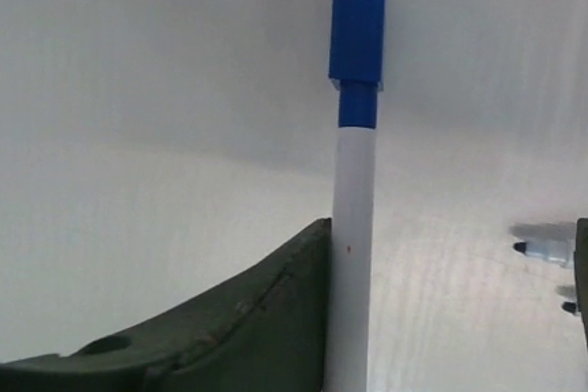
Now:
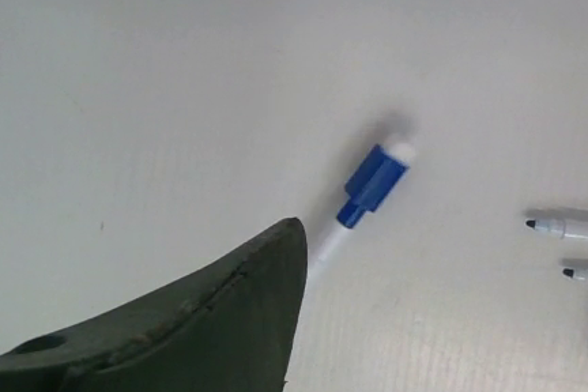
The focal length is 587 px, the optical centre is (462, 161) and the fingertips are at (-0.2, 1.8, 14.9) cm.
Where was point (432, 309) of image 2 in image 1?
[397, 345]
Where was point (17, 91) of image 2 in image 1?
out of view
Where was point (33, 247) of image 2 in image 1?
out of view
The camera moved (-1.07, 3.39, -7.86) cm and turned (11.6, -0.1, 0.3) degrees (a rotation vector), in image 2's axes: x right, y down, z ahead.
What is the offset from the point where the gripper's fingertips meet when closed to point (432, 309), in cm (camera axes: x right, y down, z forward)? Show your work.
Match in image 1: (397, 345)
Lens distortion: small
Without the rotation = (397, 345) rotated by (-11.6, 0.1, -0.3) degrees = (394, 487)
Disparity in y = 487 - 309 = 178 px
Pixels from centre = 487 - 161 = 326 px
Depth = (focal length * move down - pixels from centre * move ahead) / disparity = (587 * 3.39 - 326 * (-7.86)) / 178 = (1989.93 - (-2562.36)) / 178 = 4552.29 / 178 = 25.6 cm
Right of the camera = (x - centre x) * depth / focal length = (432 - 462) * 25.6 / 587 = -1.3 cm
Down from the camera = (y - centre y) * depth / focal length = (309 - 161) * 25.6 / 587 = 6.5 cm
From the fingertips = (right, down, depth) - fingertips = (-1.3, 6.5, 25.6) - (-0.2, 1.8, 14.9) = (-1.1, 4.7, 10.7) cm
Between the fingers? no
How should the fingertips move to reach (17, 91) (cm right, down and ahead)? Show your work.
Match in image 1: out of view, so can't triangulate
Depth: about 22.9 cm
Right of the camera: about -17.6 cm
Down from the camera: about -2.8 cm
From the fingertips = (right, down, depth) - fingertips = (-17.6, -2.8, 22.9) - (-0.2, 1.8, 14.9) = (-17.4, -4.6, 8.0) cm
Between the fingers? no
